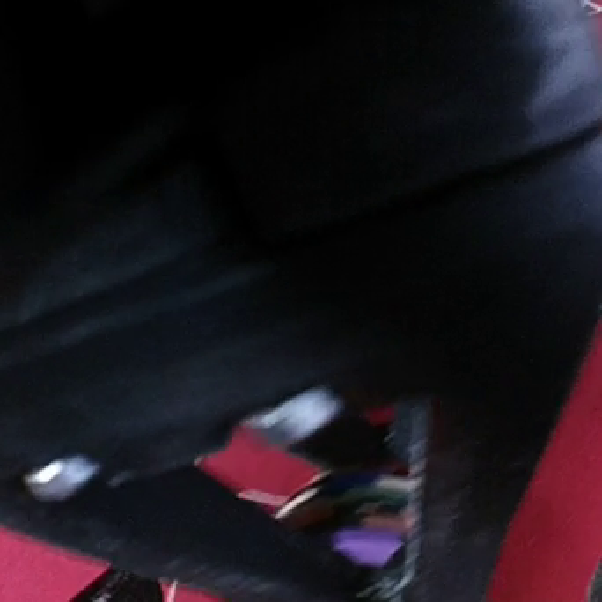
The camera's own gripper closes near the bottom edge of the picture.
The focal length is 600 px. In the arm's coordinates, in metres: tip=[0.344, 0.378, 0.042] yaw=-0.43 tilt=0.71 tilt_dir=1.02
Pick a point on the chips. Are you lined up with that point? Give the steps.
Chips: at (363, 518)
Spot straight below the gripper: (376, 591)
Error right in the image ≈ -0.004 m
Error up in the image ≈ 0.015 m
Image right, in the arm's axes = (cos(yaw), sin(yaw)) = (cos(-0.43), sin(-0.43)) = (0.909, -0.417)
Image up, in the arm's axes = (-sin(yaw), cos(yaw)) = (0.417, 0.909)
Move = error right * image right + error up * image up = -0.004 * (0.909, -0.417) + 0.015 * (0.417, 0.909) = (0.003, 0.015) m
Target = tip + move = (0.344, 0.378) + (0.003, 0.015) = (0.347, 0.393) m
Length of the move = sqrt(0.003^2 + 0.015^2) = 0.015 m
Lined up (within 0.02 m)? 0.015 < 0.02, so yes
